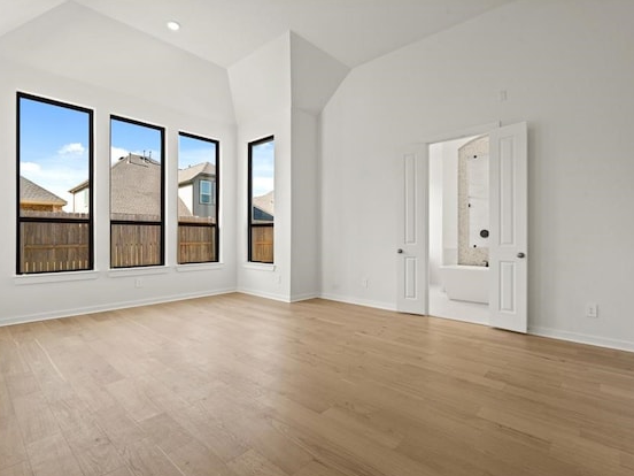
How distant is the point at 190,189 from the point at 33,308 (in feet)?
8.98

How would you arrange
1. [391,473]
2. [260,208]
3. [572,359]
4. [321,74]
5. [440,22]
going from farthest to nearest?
[260,208] > [321,74] > [440,22] > [572,359] > [391,473]

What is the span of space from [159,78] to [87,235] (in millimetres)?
2424

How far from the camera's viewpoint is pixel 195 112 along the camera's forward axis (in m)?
5.47

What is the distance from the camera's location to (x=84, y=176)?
438 centimetres

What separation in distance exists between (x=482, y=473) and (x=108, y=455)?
167cm

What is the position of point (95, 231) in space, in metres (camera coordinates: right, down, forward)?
(-2.99, -0.08, 4.41)

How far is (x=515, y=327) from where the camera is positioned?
3633mm

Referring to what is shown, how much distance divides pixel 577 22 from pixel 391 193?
247 centimetres

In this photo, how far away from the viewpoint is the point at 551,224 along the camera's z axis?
353cm

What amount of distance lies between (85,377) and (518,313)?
3967 millimetres

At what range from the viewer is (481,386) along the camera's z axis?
2346mm

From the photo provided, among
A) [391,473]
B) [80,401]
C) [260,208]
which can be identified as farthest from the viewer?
[260,208]

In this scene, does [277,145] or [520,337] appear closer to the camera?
[520,337]

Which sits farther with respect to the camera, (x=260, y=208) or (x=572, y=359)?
(x=260, y=208)

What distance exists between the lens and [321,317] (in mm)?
4220

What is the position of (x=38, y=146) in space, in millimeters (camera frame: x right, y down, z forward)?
(-3460, -1132, 4022)

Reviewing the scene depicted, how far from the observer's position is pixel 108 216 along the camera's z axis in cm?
452

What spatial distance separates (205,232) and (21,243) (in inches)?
98.5

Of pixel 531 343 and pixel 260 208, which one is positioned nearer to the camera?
pixel 531 343

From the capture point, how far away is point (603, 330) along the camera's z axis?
10.8 ft

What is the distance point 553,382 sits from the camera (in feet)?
8.06

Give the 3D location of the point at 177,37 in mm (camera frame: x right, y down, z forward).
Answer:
(-1814, -2594, 4303)
